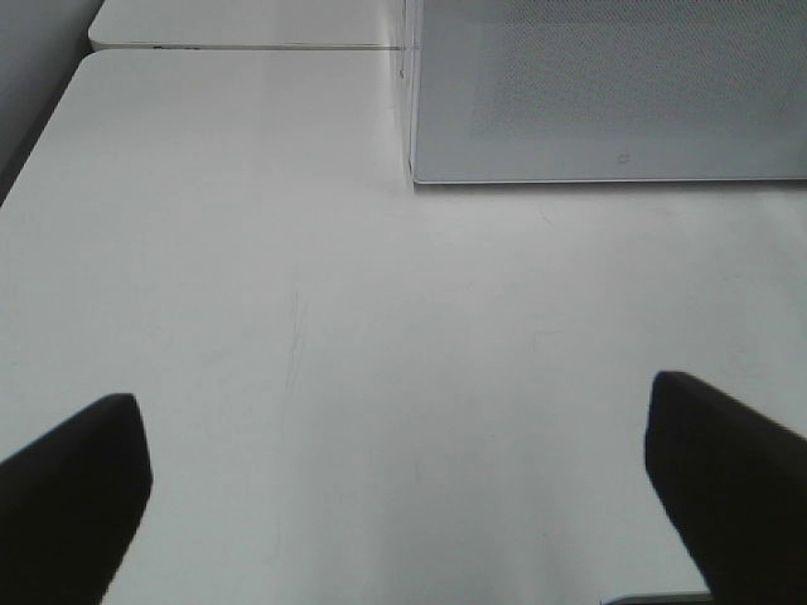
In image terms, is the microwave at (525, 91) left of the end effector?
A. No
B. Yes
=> A.
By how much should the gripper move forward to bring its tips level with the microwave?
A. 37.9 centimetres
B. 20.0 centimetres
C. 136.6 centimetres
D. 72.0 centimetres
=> A.
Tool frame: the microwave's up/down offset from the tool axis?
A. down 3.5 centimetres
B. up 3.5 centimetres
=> B.
